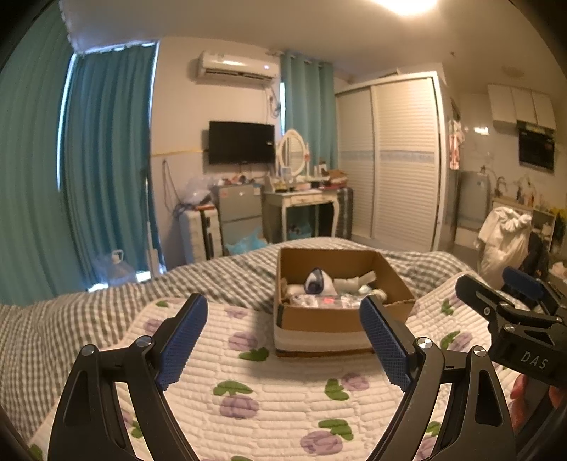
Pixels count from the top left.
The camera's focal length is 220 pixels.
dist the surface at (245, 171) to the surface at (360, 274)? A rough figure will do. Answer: approx 76 inches
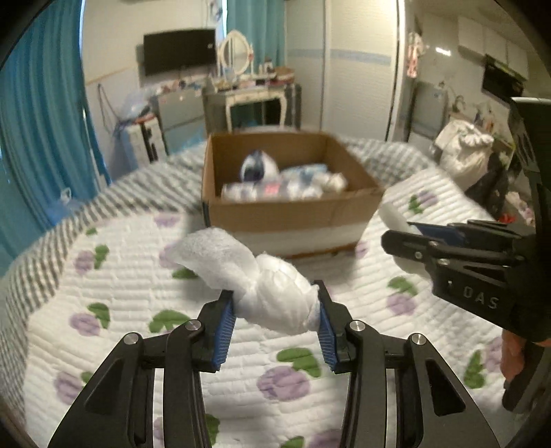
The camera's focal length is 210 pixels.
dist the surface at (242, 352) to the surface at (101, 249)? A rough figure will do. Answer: approx 10 inches
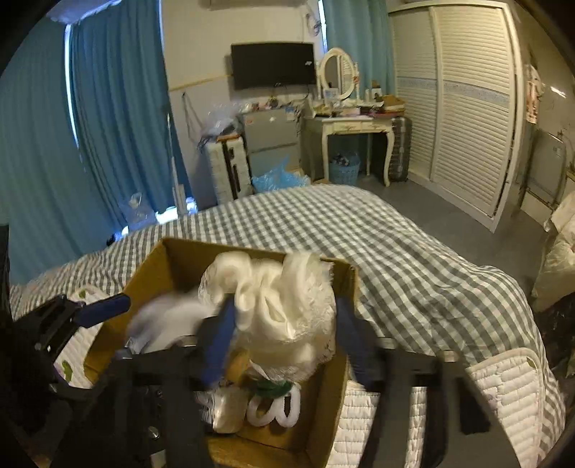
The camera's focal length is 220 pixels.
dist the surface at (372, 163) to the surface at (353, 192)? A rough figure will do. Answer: approx 76 inches
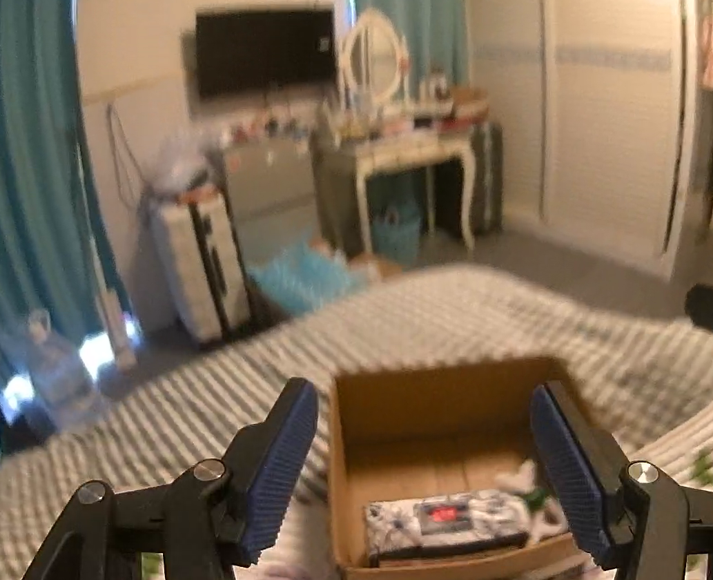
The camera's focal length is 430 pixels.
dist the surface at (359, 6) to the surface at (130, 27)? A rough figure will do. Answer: approx 47 inches
